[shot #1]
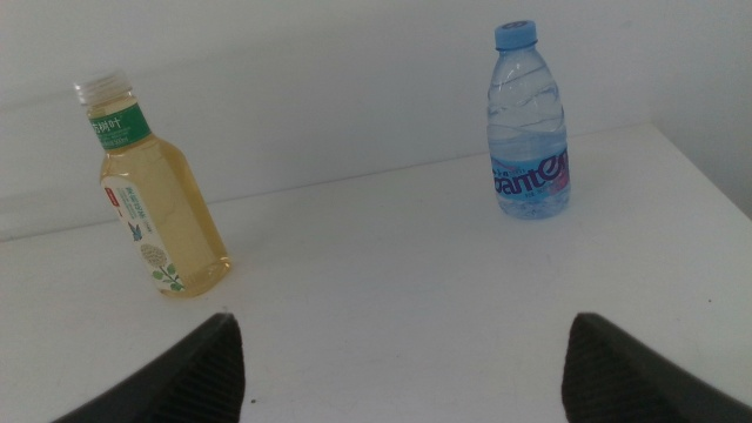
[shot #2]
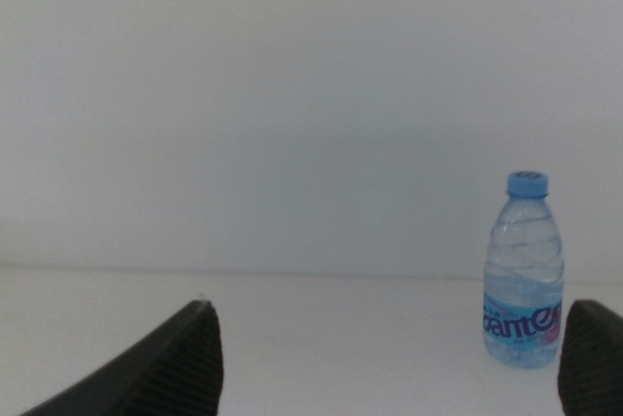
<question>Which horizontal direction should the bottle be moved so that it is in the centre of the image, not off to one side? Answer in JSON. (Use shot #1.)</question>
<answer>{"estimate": "right"}</answer>
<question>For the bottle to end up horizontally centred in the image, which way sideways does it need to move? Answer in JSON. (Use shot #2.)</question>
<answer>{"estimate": "left"}</answer>
